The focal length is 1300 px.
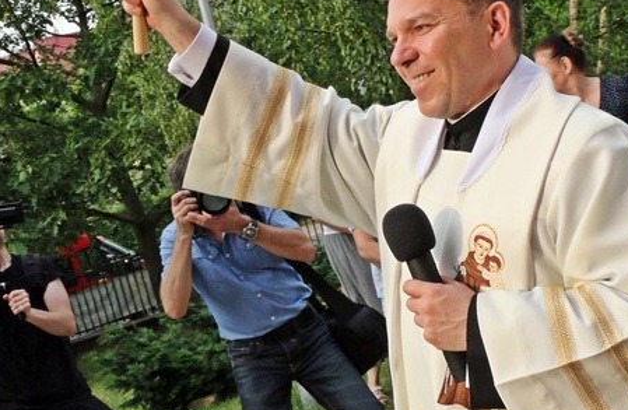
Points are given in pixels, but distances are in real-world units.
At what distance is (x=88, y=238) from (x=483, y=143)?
54.1 ft

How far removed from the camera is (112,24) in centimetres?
1643

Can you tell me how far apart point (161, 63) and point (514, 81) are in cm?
1025

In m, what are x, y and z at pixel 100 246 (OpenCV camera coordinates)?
(-3.79, 0.74, 23.01)

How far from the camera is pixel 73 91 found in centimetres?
1748

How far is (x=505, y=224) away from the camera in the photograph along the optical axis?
2.92 meters

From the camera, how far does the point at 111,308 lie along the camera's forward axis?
833 inches

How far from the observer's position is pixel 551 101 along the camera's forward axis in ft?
9.95

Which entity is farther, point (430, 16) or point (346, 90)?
point (346, 90)

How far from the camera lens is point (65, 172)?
1667 centimetres

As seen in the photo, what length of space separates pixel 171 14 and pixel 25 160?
13.4 meters

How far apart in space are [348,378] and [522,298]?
2651 millimetres

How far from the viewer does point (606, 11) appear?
514 inches

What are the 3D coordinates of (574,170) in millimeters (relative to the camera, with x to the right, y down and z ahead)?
(572, -77, 2857)

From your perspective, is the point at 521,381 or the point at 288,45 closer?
the point at 521,381

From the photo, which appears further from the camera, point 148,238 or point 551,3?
point 148,238

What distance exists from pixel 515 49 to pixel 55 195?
560 inches

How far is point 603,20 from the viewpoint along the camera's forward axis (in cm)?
1336

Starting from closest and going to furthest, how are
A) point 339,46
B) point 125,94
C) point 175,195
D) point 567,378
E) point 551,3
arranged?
point 567,378
point 175,195
point 339,46
point 551,3
point 125,94

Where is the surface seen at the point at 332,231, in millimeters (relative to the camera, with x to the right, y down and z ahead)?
(110, 160, 7832)

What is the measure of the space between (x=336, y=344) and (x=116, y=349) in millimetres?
5511

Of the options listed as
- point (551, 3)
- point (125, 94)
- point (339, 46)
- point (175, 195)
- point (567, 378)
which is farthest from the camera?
point (125, 94)

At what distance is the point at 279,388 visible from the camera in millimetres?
5350
